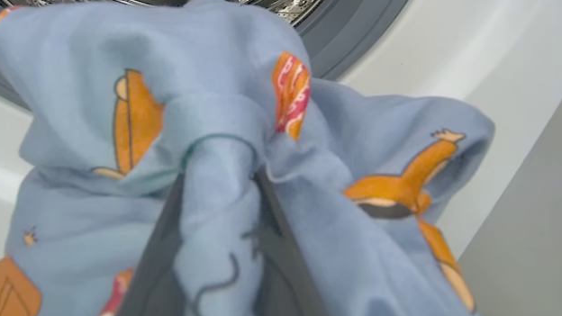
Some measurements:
Camera-wise, the point at 447,1 or the point at 323,216, which is closer? Format: JSON
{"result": "point at 323,216"}
Between the point at 140,186 and the point at 447,1, how far is it in inches? A rough figure will do. Format: JSON
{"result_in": 10}
Let me check the distance from the point at 213,144 to the point at 323,216. Answer in inches. A rough figure will do. Format: JSON
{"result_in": 1}
I want to know how far the point at 213,144 is from the camera. Answer in inches. A rough figure will do. Format: JSON
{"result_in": 4}
Find the depth of the point at 140,186. Answer in inches. A rough figure will do. Format: JSON
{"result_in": 4}
Is the point at 531,278 further back in the scene than the point at 439,8? Format: JSON
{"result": true}
How far from the camera would you say the point at 545,275 is in inches? A rough figure will do. Format: JSON
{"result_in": 25}
